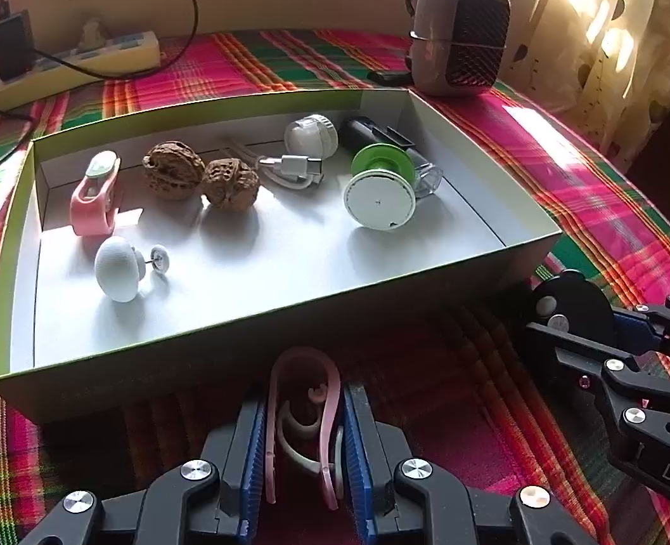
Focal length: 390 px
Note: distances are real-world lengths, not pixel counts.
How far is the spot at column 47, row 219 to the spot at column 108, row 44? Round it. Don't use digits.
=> Twenty-seven centimetres.
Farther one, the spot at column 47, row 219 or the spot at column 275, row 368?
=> The spot at column 47, row 219.
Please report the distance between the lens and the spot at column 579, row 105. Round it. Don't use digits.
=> Sixty-three centimetres.
